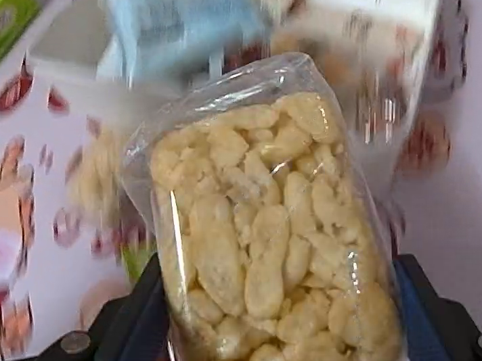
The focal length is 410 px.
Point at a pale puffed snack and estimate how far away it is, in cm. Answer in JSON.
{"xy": [275, 271], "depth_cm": 9.8}
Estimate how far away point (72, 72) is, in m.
0.279
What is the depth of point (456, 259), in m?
0.255
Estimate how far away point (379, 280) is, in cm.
10.0
